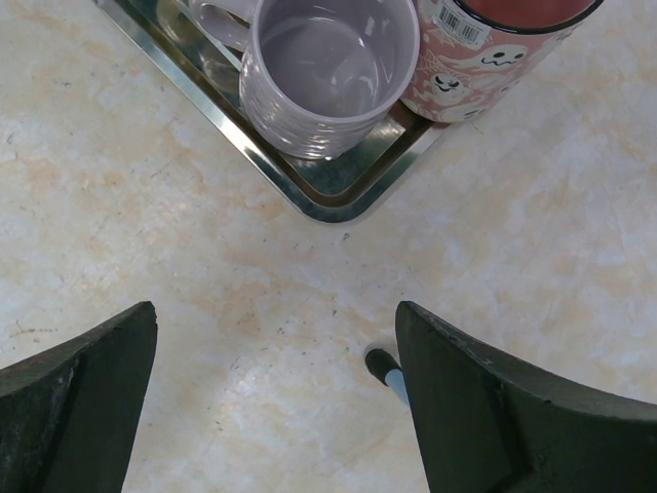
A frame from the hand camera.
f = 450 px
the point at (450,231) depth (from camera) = 345mm
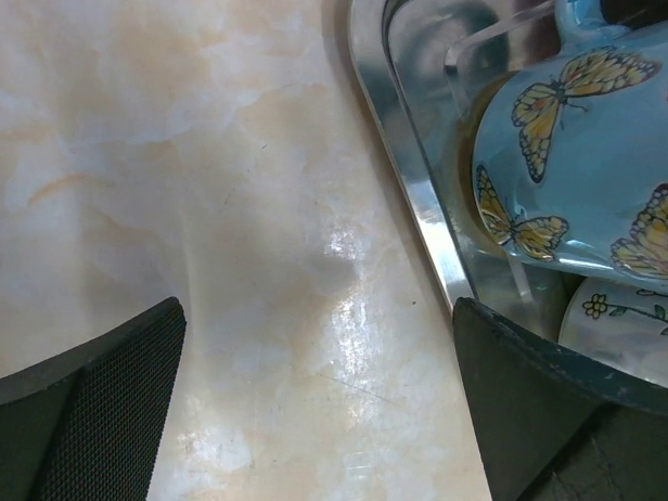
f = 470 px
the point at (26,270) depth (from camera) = 136mm
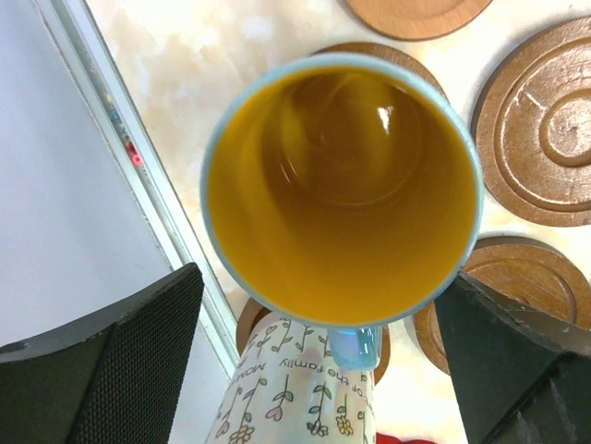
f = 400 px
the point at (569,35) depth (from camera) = 185mm
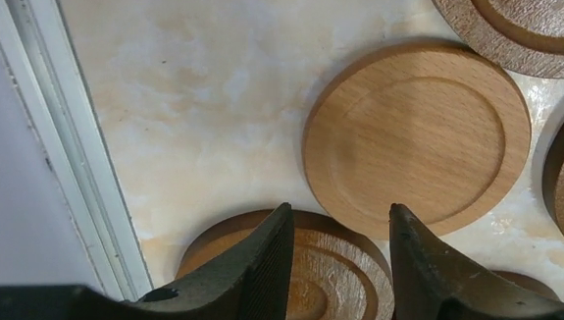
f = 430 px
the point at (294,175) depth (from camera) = 181mm
